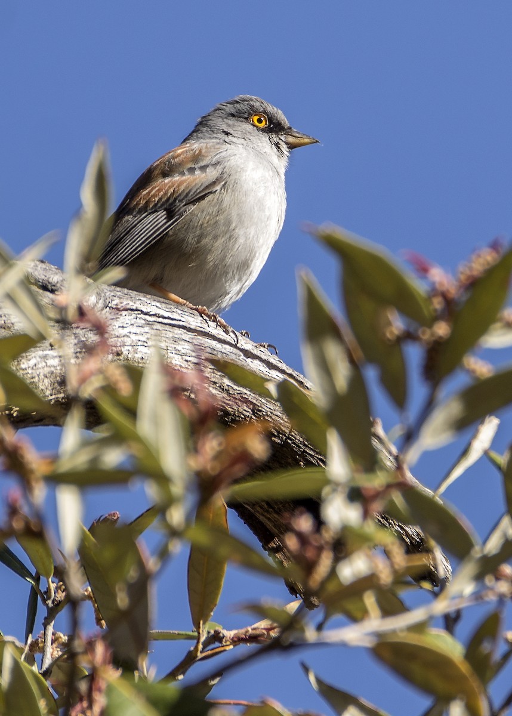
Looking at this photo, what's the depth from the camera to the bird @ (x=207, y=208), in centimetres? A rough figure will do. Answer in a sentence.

In this image, the depth of the bird @ (x=207, y=208) is roughly 39 cm.

